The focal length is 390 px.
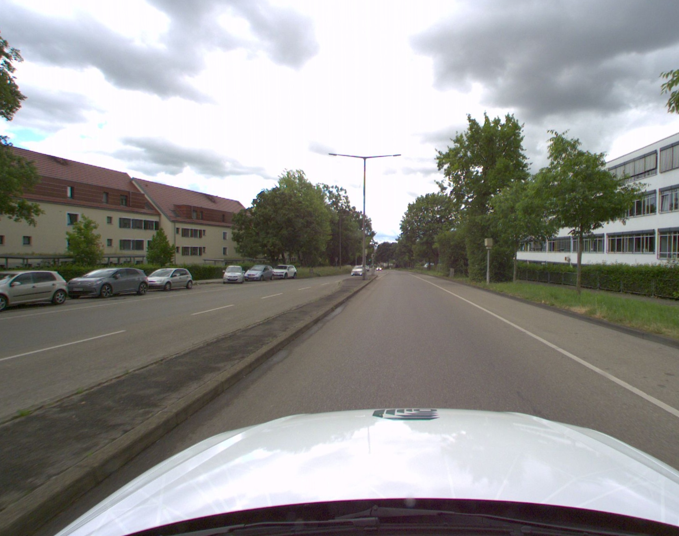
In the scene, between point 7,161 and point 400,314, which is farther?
point 7,161

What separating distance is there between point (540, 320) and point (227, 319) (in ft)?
28.9

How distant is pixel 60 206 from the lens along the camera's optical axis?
4822 cm

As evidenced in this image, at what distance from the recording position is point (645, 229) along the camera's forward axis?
34.0m

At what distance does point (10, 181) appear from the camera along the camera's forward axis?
26.9 m

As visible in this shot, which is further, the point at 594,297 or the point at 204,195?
the point at 204,195

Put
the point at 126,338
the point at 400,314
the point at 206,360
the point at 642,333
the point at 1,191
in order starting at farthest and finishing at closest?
the point at 1,191
the point at 400,314
the point at 126,338
the point at 642,333
the point at 206,360

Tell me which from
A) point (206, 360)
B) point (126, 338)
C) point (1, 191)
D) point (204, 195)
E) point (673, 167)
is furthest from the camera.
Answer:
point (204, 195)

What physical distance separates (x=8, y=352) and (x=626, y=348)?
11312mm

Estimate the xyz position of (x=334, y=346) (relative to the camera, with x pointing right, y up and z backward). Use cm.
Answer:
(-3, -145, -750)

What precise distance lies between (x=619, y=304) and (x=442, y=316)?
5.07 m

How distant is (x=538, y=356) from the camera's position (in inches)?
236

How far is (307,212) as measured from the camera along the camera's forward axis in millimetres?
52421

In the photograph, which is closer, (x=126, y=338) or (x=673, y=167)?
(x=126, y=338)

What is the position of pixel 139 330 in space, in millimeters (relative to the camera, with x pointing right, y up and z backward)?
(-4797, -1516, -10669)

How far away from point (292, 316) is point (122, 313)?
7.14 meters

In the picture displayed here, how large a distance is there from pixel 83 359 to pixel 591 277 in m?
24.7

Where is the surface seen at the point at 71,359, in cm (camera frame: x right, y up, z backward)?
(-444, -152, -753)

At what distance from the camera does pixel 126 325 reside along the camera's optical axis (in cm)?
1176

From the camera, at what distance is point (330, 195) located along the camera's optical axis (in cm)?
7997

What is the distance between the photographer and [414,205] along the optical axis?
68.6 m

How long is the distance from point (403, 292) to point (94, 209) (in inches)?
1795

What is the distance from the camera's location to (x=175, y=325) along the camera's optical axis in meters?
11.3
